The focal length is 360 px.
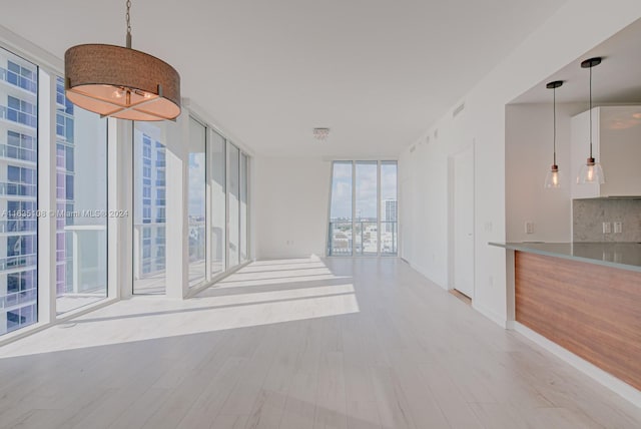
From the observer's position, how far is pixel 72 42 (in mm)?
3432

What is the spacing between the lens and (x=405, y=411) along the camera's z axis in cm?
221

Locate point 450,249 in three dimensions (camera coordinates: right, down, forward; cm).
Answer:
(213, 57, 590)

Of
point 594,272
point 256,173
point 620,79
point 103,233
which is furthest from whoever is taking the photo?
point 256,173

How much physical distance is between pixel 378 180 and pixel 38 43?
785 cm

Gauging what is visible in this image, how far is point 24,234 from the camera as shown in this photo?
3.59 metres

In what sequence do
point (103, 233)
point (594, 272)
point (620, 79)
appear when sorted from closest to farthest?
point (594, 272) → point (620, 79) → point (103, 233)

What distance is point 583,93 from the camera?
3537mm

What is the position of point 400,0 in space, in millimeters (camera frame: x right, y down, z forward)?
(612, -1642, 2760)

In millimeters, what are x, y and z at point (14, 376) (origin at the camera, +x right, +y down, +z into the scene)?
(-2285, 1208, 2684)

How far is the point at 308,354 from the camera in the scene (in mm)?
3123

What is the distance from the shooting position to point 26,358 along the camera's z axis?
9.90ft

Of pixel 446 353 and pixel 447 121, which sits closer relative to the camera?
pixel 446 353

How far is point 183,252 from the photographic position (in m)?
5.10

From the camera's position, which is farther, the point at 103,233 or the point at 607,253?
the point at 103,233

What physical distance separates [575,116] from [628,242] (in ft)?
4.66

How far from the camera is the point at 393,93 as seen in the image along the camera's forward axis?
4.88 metres

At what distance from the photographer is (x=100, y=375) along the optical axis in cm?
273

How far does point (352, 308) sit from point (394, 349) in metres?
1.45

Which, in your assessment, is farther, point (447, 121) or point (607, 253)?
point (447, 121)

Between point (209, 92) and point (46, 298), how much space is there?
3081 millimetres

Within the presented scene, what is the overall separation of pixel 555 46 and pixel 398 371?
2.95 meters

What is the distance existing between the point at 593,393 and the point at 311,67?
150 inches
